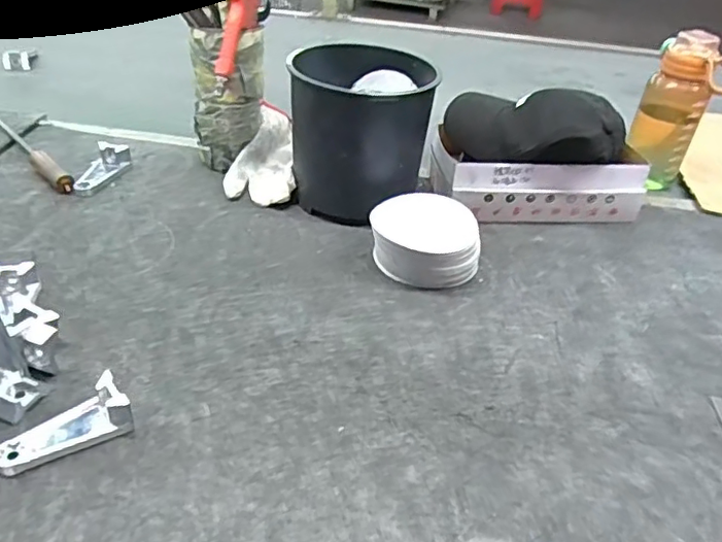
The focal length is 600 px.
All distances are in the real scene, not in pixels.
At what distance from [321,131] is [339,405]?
32.2cm

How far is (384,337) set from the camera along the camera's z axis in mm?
597

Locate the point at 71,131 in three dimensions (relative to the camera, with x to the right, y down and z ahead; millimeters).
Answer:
(-449, -217, 933)

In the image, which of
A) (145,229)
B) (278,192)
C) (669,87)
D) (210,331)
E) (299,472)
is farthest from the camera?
(669,87)

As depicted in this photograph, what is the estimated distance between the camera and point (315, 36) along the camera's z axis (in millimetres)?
1453

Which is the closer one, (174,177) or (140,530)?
(140,530)

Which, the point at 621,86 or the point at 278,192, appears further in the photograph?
the point at 621,86

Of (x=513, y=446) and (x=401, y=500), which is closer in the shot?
(x=401, y=500)

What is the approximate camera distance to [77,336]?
1.834 ft

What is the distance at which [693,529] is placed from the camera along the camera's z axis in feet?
1.493

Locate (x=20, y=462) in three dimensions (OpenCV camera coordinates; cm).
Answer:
(-25.2, 14.1, 44.5)

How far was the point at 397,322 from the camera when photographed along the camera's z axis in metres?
0.618

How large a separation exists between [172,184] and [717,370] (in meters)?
0.680

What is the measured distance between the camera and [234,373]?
1.773ft

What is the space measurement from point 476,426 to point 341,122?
1.174 ft

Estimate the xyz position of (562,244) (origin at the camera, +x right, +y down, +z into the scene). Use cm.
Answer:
(25.8, -3.4, 76.8)

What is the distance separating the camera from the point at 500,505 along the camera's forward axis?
0.455 m

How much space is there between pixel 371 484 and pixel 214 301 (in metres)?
0.260

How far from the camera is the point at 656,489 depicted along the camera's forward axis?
481 mm

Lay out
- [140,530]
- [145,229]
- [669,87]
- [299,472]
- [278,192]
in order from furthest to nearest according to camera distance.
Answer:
[669,87], [278,192], [145,229], [299,472], [140,530]

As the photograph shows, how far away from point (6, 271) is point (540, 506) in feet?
1.742

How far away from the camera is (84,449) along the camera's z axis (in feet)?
1.512

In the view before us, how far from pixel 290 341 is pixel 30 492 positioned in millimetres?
243
